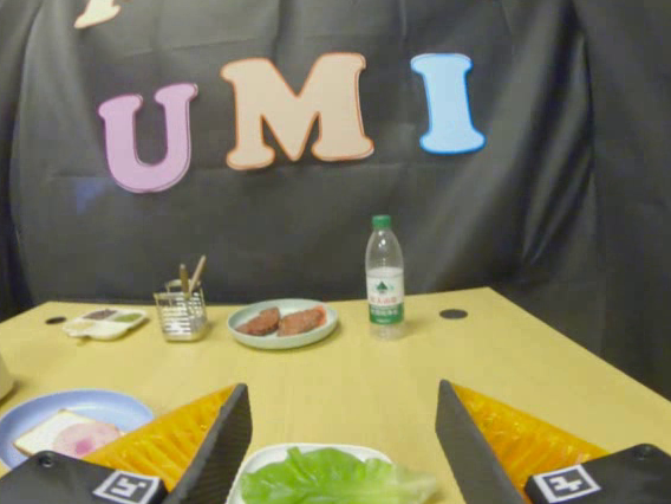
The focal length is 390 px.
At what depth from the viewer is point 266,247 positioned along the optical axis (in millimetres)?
1026

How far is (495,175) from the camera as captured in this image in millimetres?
926

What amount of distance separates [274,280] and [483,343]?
1.968 feet

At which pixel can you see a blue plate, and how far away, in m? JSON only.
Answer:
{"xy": [123, 405], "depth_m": 0.406}

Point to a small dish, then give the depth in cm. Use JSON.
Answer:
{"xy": [104, 322], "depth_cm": 75.6}

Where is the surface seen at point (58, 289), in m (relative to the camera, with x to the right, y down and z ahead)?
(-0.884, 0.144, 1.003)

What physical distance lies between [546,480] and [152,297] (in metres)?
1.14

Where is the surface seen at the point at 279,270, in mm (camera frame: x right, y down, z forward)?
(-151, 57, 1035)

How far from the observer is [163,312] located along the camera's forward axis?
2.316ft

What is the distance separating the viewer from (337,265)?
103.1 cm

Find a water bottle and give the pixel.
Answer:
[385,277]

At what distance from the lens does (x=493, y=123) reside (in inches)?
37.16

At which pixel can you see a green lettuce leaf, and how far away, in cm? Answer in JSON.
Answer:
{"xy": [332, 492], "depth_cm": 27.8}

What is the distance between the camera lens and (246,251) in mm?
1028

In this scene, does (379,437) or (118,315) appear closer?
(379,437)

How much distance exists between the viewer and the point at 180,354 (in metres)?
0.64

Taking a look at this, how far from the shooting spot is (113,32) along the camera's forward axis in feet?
3.05

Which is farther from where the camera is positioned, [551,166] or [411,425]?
[551,166]

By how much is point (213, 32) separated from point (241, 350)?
1.00 m

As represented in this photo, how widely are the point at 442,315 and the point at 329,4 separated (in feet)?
3.35

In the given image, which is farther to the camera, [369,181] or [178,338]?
[369,181]
